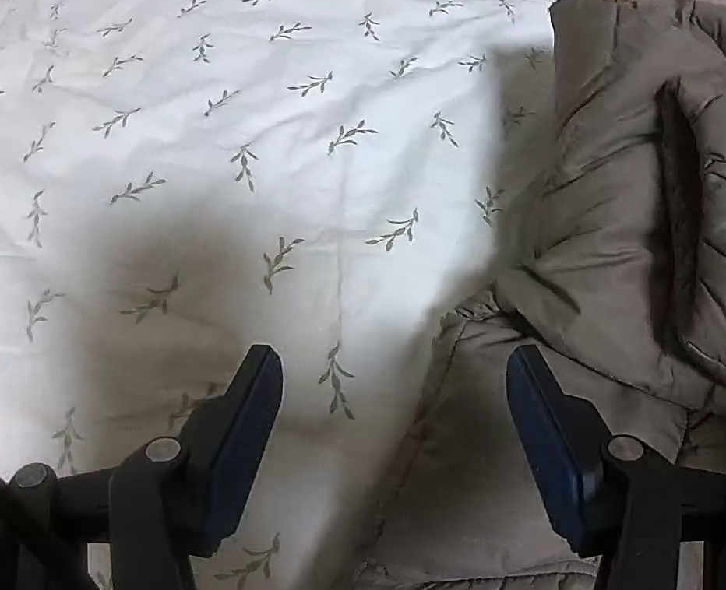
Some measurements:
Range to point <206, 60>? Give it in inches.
~9.1 inches

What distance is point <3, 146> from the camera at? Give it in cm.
~19.1 centimeters

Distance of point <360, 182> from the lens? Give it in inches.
~8.1 inches

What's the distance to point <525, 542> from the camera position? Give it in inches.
~4.9 inches

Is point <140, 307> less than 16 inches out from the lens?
yes

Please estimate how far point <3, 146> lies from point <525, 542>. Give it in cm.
~28.7 centimeters

